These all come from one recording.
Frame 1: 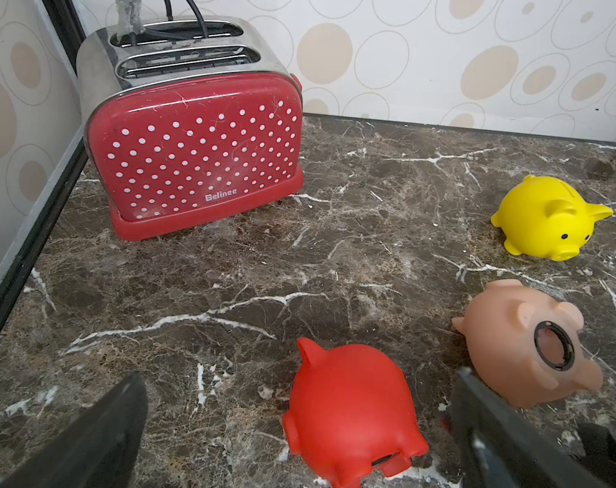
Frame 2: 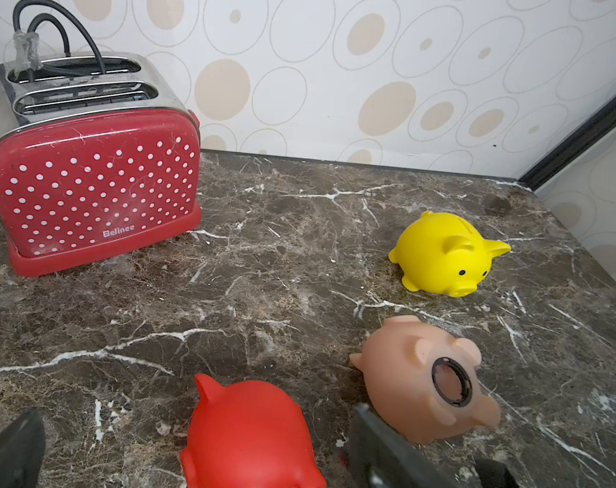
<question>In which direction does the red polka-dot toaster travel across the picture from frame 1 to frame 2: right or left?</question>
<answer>left</answer>
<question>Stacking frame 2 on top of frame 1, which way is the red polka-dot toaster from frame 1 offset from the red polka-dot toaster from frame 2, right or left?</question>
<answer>right</answer>
